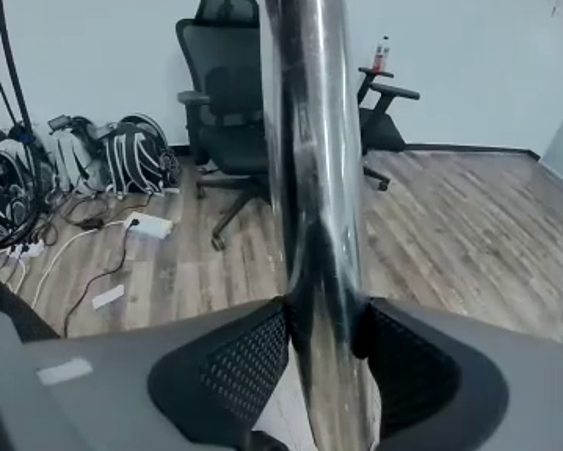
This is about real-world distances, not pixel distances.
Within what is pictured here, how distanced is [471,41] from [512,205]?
1566 mm

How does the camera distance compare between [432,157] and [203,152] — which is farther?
[432,157]

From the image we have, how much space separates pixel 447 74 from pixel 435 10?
597 millimetres

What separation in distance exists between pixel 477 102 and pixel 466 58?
1.891 feet

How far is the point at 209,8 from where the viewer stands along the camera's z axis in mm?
904

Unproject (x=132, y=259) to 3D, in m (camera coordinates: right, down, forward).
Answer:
(-0.674, 0.165, 1.048)

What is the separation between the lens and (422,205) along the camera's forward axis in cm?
144.3

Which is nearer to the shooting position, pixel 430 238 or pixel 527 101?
pixel 430 238

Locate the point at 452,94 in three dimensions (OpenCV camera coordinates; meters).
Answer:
(1.572, -1.208, 1.643)

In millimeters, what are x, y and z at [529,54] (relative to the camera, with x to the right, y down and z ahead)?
(2703, -1864, 1316)

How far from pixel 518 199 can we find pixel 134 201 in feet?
10.098

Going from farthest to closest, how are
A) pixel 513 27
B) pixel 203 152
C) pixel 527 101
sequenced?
pixel 527 101 → pixel 513 27 → pixel 203 152

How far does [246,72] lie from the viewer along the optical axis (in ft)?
3.649

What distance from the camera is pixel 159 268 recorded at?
103.2 cm

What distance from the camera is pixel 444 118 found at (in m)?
1.829

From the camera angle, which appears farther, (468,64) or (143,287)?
(468,64)

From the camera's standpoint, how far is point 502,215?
1.404m

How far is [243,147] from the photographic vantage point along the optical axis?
0.868m

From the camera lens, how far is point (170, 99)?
134.9cm

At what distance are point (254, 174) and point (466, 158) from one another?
2.549 metres

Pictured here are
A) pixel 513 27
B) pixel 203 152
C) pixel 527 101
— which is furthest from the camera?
pixel 527 101

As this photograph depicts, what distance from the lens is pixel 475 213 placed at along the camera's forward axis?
140.5 centimetres

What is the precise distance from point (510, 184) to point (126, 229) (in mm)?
3266
